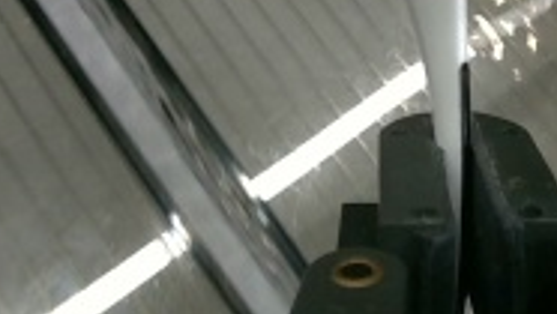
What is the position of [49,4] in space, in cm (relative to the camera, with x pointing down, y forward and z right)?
(-5.1, 22.8, -7.4)

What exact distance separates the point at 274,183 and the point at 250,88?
34 millimetres

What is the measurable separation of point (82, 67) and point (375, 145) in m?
0.10

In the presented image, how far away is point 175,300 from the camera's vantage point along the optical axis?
202 millimetres

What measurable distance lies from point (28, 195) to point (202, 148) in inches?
2.05

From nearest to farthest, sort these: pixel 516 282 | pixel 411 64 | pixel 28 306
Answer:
1. pixel 516 282
2. pixel 28 306
3. pixel 411 64

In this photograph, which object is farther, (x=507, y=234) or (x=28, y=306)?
(x=28, y=306)

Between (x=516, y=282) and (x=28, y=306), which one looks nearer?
(x=516, y=282)

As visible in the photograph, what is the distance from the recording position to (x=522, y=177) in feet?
0.26

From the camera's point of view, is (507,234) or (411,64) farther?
(411,64)

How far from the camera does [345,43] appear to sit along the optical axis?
0.753ft

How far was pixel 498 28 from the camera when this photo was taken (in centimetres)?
23.5

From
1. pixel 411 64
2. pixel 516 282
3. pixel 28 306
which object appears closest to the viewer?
pixel 516 282

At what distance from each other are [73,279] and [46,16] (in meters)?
0.09

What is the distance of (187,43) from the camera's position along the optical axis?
0.742 ft

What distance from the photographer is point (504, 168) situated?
0.08m

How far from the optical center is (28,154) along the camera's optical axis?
213 mm

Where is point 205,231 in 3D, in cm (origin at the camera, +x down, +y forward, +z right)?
(2.3, 20.7, -2.1)

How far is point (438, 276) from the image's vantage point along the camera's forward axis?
7.5 centimetres

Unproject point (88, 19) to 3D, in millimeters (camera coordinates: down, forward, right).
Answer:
(-46, 227, -62)

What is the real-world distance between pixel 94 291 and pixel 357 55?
0.371 feet

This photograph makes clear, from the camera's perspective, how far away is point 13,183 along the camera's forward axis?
0.691 feet

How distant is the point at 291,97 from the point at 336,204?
40 millimetres
